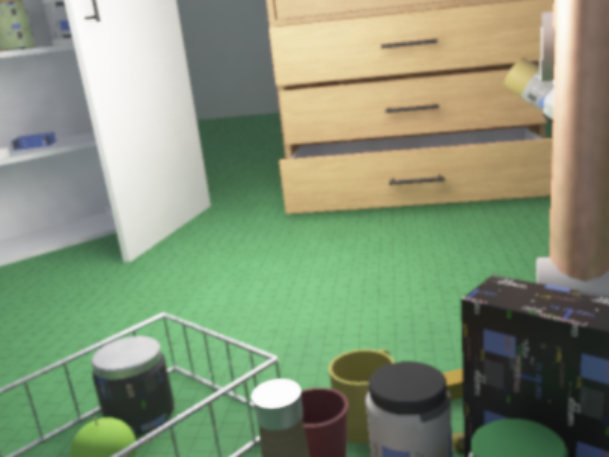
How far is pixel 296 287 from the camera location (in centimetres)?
113.0

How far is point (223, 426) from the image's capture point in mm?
748

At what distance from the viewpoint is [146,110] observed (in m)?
1.44

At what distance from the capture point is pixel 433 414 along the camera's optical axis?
0.54m

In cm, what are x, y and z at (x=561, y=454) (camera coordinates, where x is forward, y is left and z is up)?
(45.3, -19.3, -17.0)

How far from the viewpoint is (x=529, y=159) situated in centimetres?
141.7

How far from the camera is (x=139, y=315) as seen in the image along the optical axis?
42.78 inches

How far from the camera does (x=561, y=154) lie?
70.1 cm

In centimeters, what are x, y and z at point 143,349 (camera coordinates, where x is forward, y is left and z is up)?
(76.1, 19.7, -15.0)

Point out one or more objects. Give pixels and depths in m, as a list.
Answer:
- box (582, 397): 0.475 m

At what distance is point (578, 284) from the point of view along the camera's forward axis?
2.327 ft
